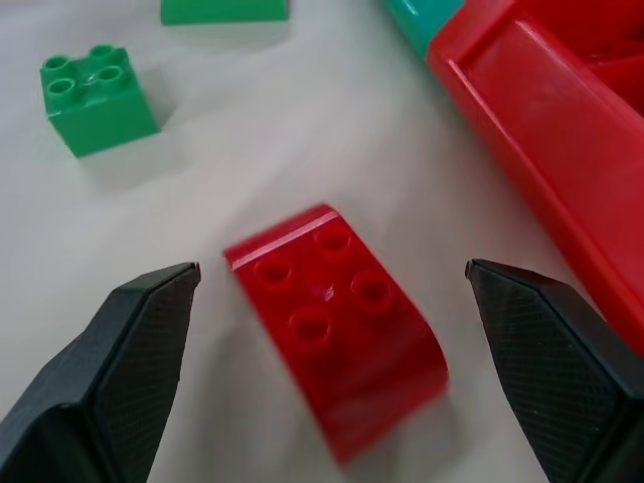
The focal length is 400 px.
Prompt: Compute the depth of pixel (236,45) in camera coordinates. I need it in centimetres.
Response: Around 17.9cm.

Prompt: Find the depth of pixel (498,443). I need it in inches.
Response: Around 3.5in.

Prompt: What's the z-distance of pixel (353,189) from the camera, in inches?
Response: Around 5.2in.

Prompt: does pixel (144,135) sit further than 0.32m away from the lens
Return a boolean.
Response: False

